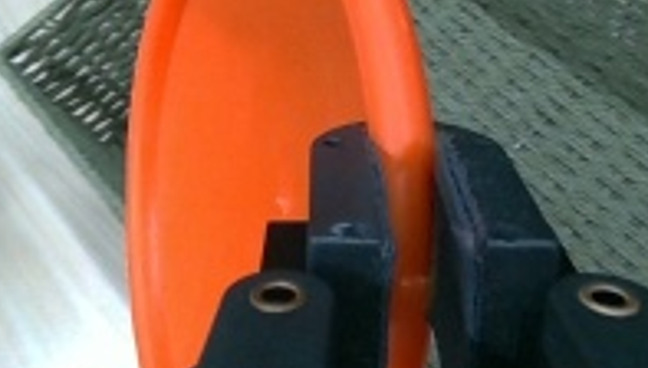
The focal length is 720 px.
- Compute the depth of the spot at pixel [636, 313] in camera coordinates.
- Looks like 6.7 cm.
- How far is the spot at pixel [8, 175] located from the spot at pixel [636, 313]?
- Straight line: 46.9 cm.
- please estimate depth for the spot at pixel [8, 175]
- It's roughly 47.2 cm from the lens.
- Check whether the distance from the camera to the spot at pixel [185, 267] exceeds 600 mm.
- no
